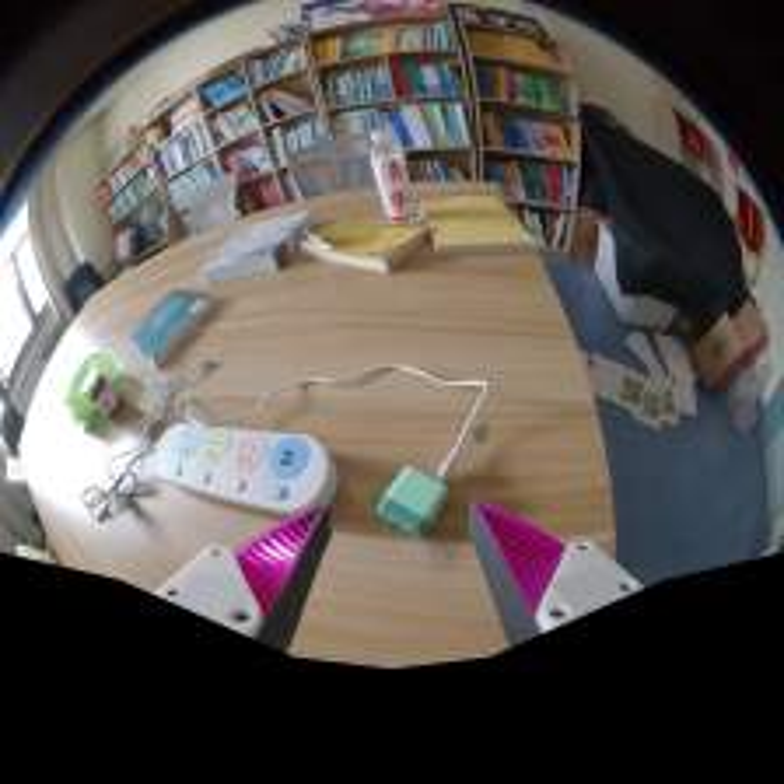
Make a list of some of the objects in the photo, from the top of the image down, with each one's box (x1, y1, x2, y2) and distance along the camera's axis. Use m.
1. wooden bookshelf: [304, 14, 476, 178]; 1.337 m
2. white bottle: [371, 122, 420, 224]; 0.430 m
3. yellow book: [424, 196, 542, 256]; 0.494 m
4. cardboard box: [570, 206, 609, 266]; 1.436 m
5. yellow book: [301, 217, 427, 273]; 0.483 m
6. cardboard box: [595, 220, 679, 332]; 1.393 m
7. teal book: [130, 290, 214, 364]; 0.461 m
8. white power strip: [154, 424, 336, 514]; 0.241 m
9. green charger plug: [378, 466, 448, 536]; 0.220 m

